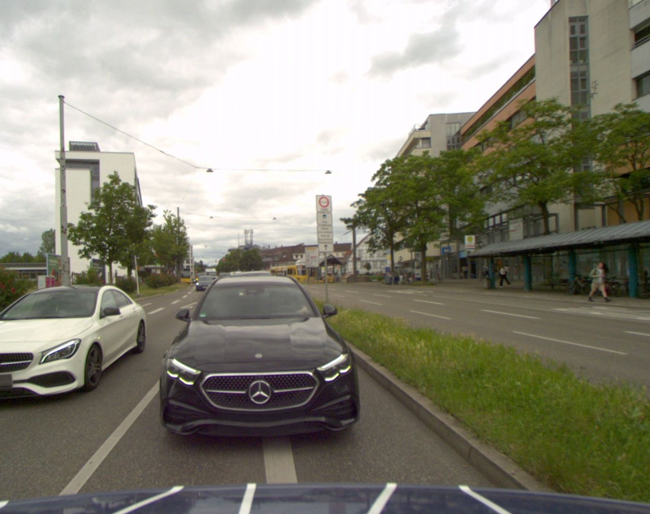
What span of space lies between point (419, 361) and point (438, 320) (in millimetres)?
9482

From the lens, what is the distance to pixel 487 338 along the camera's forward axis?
11.1 meters

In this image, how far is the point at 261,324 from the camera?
5724 mm

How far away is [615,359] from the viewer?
8.75m

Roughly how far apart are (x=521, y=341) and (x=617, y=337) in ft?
10.2

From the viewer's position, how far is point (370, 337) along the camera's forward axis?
8.46 meters

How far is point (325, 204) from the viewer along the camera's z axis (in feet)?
48.3

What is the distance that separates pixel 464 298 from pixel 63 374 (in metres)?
25.1

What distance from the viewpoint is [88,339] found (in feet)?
17.0

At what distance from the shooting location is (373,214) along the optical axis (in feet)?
158

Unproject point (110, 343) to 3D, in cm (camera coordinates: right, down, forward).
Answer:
(-337, 135, 588)

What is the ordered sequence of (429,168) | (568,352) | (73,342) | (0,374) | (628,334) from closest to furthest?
(0,374), (73,342), (568,352), (628,334), (429,168)

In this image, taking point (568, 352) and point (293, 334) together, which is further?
point (568, 352)

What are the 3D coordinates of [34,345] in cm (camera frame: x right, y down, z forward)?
(-364, 110, 455)

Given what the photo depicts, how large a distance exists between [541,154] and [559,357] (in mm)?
24680

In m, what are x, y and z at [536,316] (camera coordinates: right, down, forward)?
(7.59, 2.28, 17.07)

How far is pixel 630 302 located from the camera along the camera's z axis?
70.4 feet

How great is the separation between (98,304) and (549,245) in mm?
25423

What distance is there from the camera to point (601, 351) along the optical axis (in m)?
9.75

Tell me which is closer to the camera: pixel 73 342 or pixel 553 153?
pixel 73 342

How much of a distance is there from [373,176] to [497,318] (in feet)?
94.3

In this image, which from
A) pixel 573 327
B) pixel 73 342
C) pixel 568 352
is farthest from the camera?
pixel 573 327

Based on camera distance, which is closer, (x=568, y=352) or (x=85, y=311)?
(x=85, y=311)
